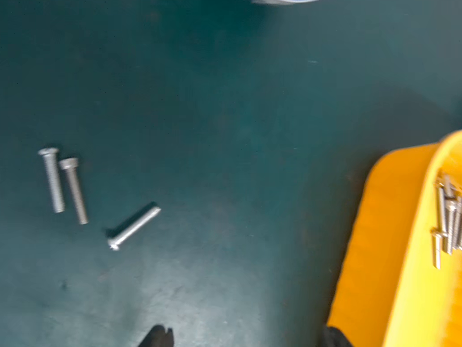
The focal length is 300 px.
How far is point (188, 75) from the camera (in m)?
0.190
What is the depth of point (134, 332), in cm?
17.9
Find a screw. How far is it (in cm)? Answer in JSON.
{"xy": [70, 163], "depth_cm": 16.3}
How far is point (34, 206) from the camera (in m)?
0.159
